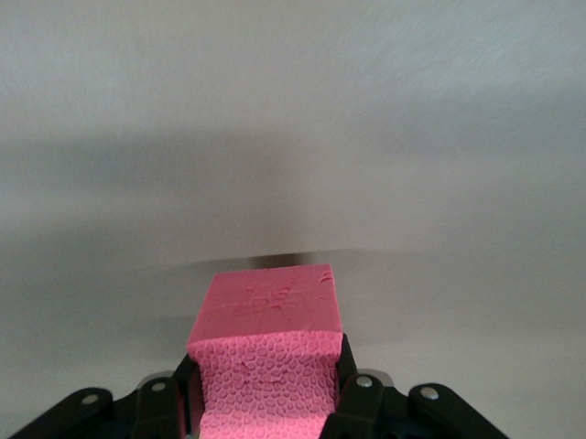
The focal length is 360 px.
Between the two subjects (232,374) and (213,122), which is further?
(213,122)

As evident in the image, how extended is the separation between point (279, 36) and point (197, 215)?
4.11 inches

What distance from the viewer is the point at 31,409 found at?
0.811 feet

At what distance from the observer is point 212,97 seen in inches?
7.22

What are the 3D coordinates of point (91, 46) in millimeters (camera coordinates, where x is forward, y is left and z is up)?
(177, 103, 88)

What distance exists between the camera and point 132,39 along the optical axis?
0.175 m

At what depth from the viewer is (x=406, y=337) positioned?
0.742 ft

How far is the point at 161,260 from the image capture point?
21.1 centimetres

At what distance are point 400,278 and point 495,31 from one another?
13.9cm

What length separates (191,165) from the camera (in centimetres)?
19.4

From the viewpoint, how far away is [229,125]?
0.187 m

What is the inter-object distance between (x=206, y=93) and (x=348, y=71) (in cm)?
7.4

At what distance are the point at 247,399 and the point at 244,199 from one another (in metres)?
0.105

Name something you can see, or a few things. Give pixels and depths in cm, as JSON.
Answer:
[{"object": "red block", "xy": [267, 366], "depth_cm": 12.9}]

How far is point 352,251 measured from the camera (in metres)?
0.209

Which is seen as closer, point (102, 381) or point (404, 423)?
point (404, 423)

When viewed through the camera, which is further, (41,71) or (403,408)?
(41,71)

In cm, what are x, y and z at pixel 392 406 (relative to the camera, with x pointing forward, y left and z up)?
(10.8, -3.0, -5.7)
